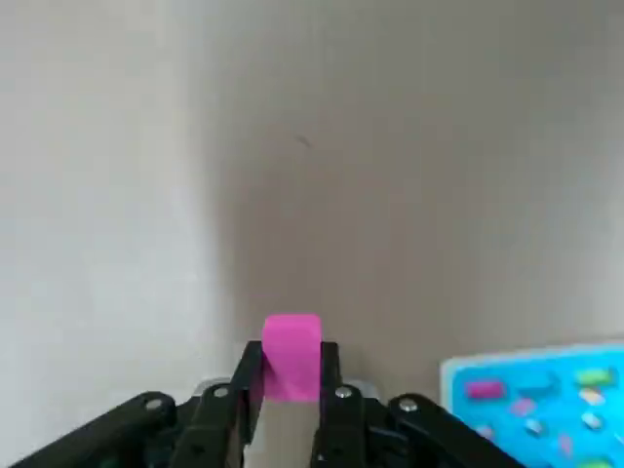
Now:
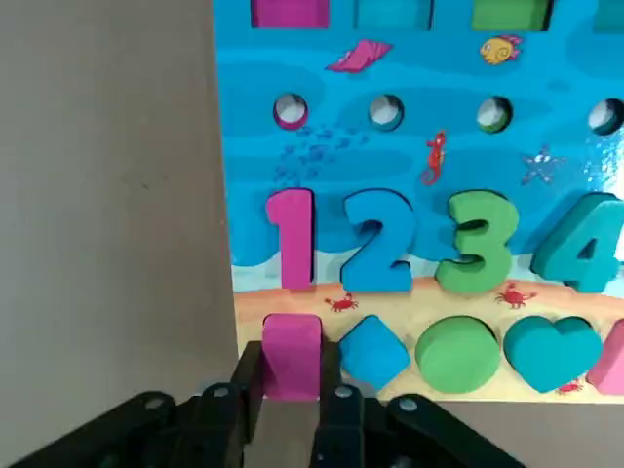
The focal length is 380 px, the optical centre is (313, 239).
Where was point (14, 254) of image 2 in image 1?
out of view
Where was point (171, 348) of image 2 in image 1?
out of view
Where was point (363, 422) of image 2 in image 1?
on the gripper
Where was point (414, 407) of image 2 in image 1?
on the gripper
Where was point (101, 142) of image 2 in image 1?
hidden
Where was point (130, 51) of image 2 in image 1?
hidden
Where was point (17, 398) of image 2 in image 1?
out of view
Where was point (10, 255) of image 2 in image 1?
out of view
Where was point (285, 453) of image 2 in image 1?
out of view
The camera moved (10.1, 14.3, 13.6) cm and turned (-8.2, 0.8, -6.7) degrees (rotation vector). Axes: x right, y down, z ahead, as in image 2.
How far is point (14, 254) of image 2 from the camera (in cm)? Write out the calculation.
Same point in image 1: out of view, so can't triangulate
Estimated depth ≈ 15.4 cm
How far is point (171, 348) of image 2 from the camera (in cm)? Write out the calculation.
Same point in image 1: out of view, so can't triangulate
Estimated depth ≈ 16.8 cm
